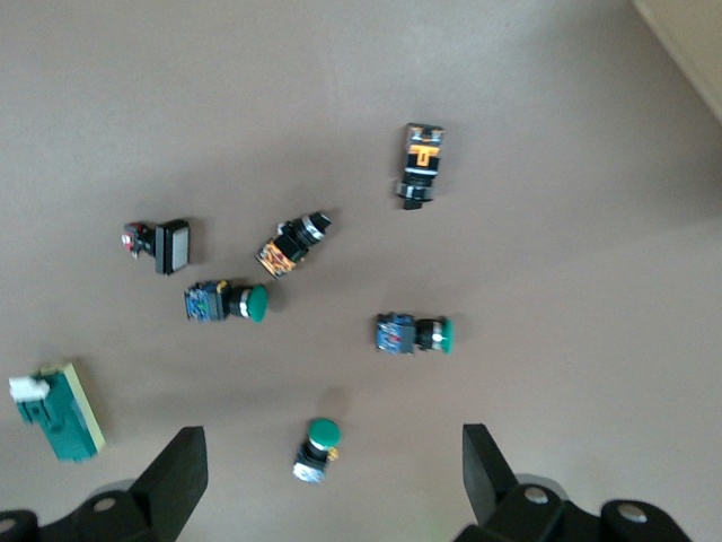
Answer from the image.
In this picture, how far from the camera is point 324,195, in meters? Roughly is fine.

0.43

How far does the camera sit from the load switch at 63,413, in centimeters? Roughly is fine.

50

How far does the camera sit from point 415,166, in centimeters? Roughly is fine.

38

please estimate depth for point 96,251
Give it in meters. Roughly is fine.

0.46

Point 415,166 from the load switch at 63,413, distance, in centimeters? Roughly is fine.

48

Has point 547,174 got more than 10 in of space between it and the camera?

yes

